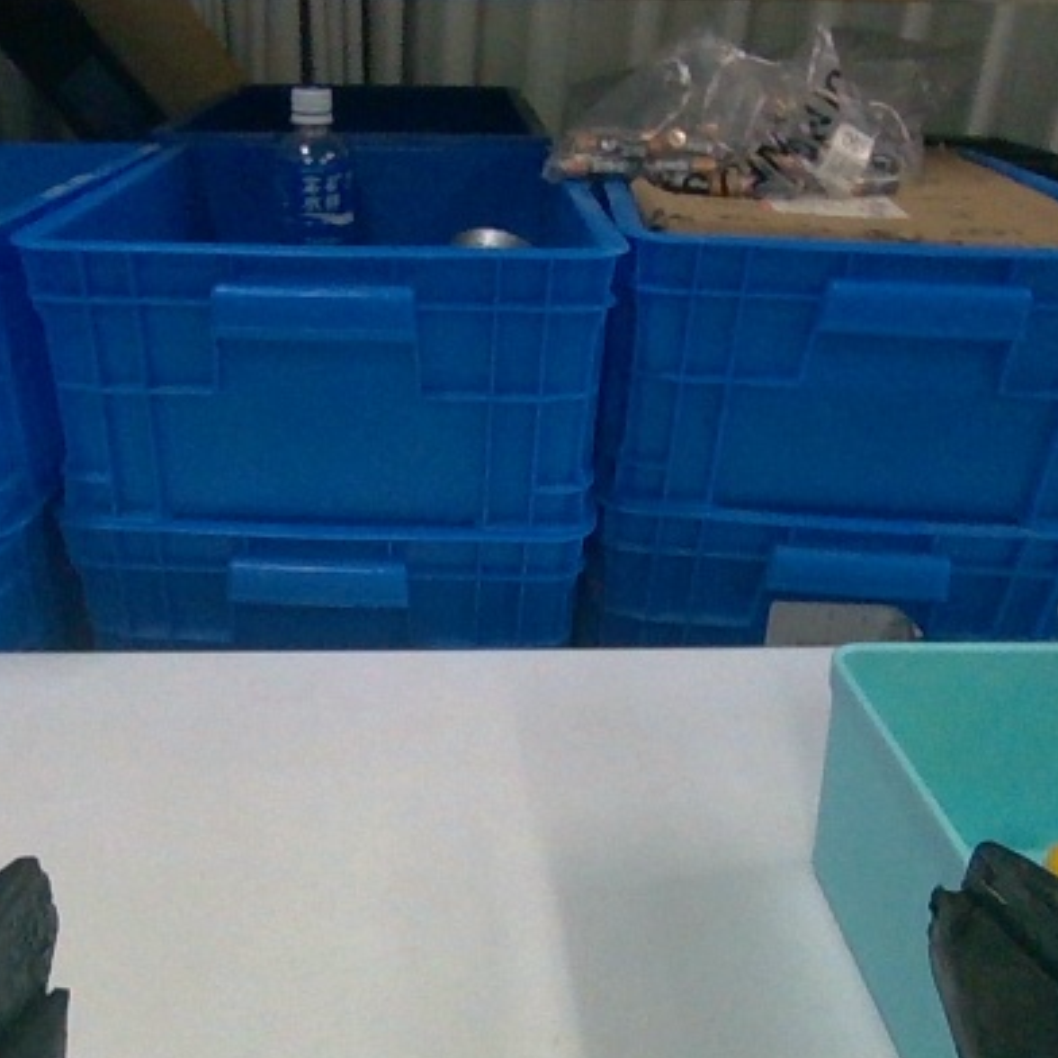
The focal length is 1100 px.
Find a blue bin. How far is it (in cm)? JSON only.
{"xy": [794, 376], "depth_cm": 61.1}
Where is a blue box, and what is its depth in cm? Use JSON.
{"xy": [392, 381], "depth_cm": 58.1}
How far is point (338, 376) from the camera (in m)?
0.581
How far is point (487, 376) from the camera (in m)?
0.581
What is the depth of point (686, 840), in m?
0.474
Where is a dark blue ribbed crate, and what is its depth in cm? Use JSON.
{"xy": [163, 584], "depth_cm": 65.1}
